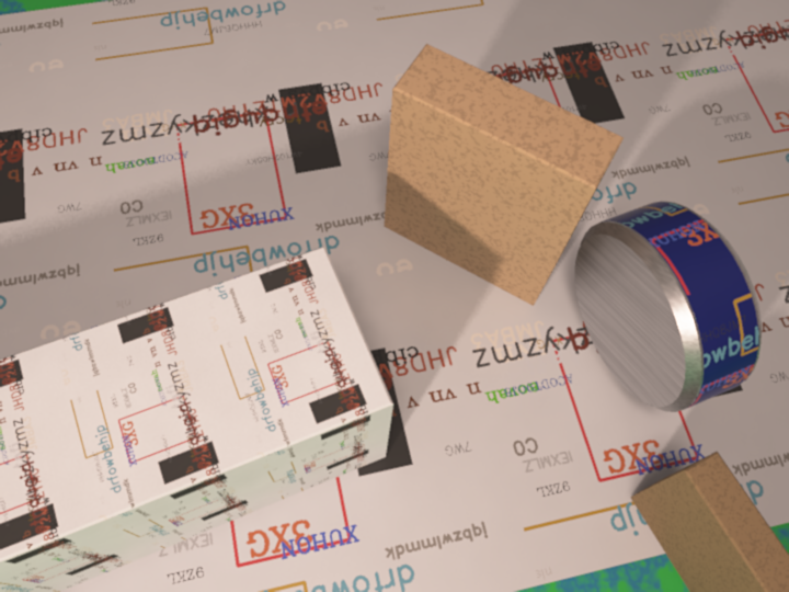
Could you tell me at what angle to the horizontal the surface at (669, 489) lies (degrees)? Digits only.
90
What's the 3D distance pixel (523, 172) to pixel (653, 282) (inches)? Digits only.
2.5
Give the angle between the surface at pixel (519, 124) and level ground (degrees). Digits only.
0
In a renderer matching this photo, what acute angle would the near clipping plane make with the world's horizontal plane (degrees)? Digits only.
24
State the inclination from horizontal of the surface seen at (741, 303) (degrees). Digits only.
28
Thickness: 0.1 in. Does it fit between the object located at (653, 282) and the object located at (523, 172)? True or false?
true
